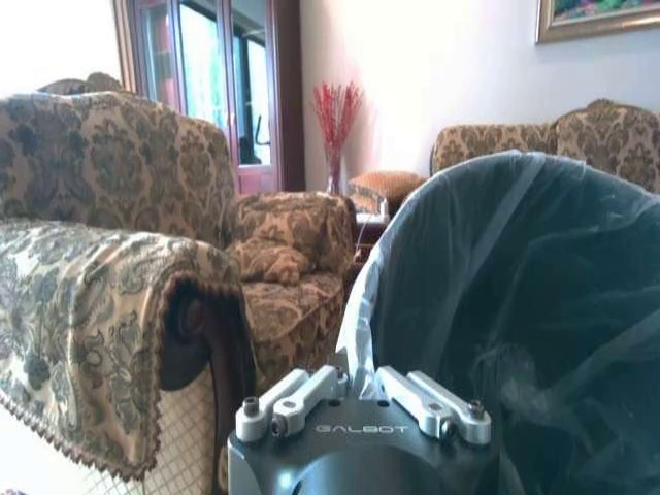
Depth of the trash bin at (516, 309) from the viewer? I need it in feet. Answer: 0.8 feet
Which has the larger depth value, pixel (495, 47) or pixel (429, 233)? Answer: pixel (495, 47)
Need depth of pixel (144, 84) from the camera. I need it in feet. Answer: 10.0 feet
